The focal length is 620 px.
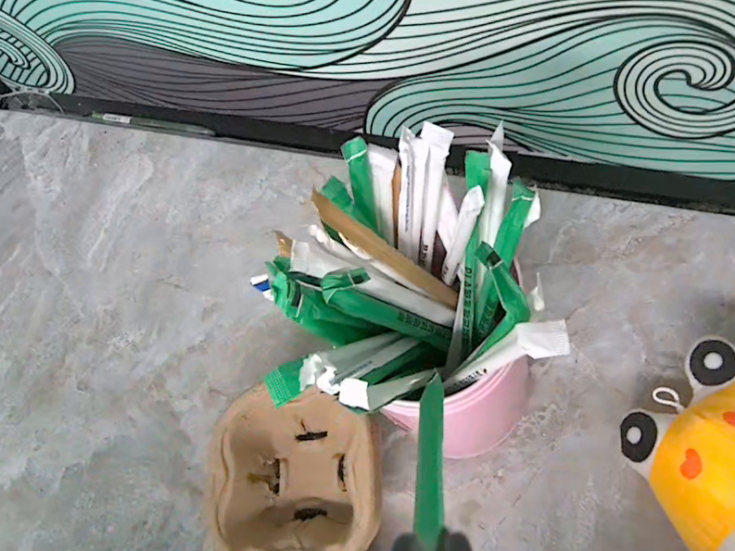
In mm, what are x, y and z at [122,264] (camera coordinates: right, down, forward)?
(-215, -12, 586)

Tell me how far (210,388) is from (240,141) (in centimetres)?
23.1

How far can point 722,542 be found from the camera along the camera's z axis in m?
0.34

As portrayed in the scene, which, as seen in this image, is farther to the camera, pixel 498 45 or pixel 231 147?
pixel 231 147

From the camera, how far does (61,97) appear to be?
0.71m

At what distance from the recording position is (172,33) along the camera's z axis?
1.845 feet

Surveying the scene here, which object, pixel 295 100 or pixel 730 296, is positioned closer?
pixel 730 296

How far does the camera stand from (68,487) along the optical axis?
51.8 centimetres

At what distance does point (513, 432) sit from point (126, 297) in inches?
13.64

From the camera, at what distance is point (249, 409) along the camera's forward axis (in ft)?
1.41

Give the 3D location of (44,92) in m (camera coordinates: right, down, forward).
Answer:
(-0.357, -0.195, 0.723)

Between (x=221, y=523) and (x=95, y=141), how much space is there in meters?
0.41

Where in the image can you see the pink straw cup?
(475, 425)

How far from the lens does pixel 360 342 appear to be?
0.33 m

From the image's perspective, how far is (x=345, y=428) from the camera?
0.43 metres

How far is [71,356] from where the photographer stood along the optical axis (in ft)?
1.85

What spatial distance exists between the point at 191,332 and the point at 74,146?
250 mm

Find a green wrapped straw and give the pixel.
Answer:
(428, 453)

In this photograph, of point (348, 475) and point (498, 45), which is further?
point (498, 45)
